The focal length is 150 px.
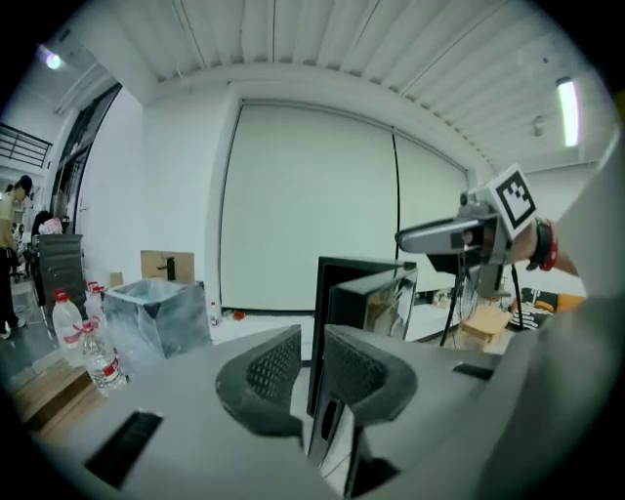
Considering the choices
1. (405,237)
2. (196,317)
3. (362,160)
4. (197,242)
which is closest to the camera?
(405,237)

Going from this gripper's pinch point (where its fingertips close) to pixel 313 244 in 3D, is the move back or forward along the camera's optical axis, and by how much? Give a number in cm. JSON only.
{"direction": "forward", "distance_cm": 121.5}

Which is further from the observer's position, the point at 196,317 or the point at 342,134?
the point at 342,134

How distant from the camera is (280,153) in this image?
121.6 cm

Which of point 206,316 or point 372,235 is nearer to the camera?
point 206,316

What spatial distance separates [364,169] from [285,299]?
1508 mm

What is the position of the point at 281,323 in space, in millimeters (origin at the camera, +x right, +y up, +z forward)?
(-282, -685, 1299)

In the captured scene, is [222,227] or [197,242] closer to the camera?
[197,242]

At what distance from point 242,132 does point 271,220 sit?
957 mm

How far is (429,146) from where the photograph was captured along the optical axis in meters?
1.459

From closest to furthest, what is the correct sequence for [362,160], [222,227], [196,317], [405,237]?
[405,237] → [196,317] → [222,227] → [362,160]

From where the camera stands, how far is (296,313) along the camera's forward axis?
1.460 metres

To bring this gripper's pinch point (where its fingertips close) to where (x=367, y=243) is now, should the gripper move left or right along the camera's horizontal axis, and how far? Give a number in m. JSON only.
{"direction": "right", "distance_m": 0.547}

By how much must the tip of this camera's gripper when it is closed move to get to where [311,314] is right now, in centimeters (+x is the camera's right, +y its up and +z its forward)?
(-1.5, -61.4, 136.4)

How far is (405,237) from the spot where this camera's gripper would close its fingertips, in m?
0.140

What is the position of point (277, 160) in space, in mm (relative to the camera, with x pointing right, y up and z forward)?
(-311, 836, 1218)

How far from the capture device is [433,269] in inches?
62.38

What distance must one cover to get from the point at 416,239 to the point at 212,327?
145.4cm

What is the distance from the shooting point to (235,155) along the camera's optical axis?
114.9cm

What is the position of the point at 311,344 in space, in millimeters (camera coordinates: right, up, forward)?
(-5, -819, 1175)

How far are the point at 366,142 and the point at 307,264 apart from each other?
1458mm

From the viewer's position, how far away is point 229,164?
3.765ft

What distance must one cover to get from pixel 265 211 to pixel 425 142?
2.275m

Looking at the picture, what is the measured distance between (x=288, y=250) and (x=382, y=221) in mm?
989

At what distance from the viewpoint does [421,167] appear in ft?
4.862

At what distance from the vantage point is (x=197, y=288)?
0.874m

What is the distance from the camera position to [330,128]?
1.269m
